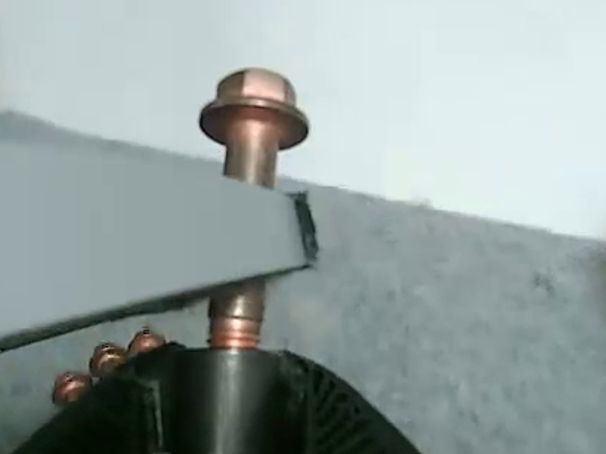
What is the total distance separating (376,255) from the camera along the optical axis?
451 millimetres

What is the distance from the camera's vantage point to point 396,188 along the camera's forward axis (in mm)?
530

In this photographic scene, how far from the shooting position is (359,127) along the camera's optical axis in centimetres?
52.7

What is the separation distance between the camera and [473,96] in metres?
0.476

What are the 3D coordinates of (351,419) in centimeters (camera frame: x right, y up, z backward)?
(0.8, -3.0, -10.6)

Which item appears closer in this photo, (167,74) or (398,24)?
(398,24)

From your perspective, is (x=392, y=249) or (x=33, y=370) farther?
(x=392, y=249)

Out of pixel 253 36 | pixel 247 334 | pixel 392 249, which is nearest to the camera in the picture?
pixel 247 334

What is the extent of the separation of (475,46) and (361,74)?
0.087m

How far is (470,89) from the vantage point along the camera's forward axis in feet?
1.555

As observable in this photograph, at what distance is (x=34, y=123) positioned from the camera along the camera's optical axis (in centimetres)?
70.8

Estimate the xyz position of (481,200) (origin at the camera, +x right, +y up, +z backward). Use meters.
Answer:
(0.131, 0.020, -0.501)

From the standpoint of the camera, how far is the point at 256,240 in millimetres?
118

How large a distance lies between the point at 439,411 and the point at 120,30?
1.509 feet

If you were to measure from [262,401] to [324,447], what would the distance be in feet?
0.041

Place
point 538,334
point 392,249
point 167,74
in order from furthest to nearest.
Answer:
point 167,74, point 392,249, point 538,334

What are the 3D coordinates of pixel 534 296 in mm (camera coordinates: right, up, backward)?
(137, -41, -405)

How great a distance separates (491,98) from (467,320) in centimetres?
17.0

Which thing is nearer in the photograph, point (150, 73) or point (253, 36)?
point (253, 36)

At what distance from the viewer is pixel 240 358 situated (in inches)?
4.14

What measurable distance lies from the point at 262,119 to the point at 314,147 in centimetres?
43.0

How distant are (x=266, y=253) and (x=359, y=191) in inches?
16.89

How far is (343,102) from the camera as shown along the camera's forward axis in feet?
1.725
